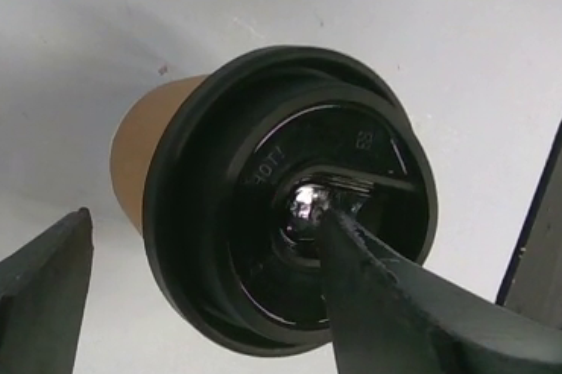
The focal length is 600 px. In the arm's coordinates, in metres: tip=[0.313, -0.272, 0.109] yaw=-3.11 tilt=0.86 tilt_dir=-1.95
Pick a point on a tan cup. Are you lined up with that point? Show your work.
Tan cup: at (142, 125)
Spot straight below the gripper: (203, 222)
Offset right in the picture ≈ 0.006 m, ignoring height (the point only appears left of the landing spot because of the viewpoint)
Offset up in the picture ≈ 0.021 m
Picture right, in the arm's axes = (cos(yaw), sin(yaw)) = (cos(-3.11), sin(-3.11)) = (-1.000, -0.032)
Picture up, in the arm's axes = (-sin(yaw), cos(yaw)) = (0.032, -1.000)
Move = offset right × picture right + offset up × picture up = 0.006 × (-1.000, -0.032) + 0.021 × (0.032, -1.000) = (-0.005, -0.021) m
Target = tip + move = (0.313, -0.272) + (-0.005, -0.021) = (0.308, -0.293) m
Length of the move = √((-0.005)² + (-0.021)²) = 0.022 m
Lined up (within 0.02 m)? 0.022 ≥ 0.02, so no
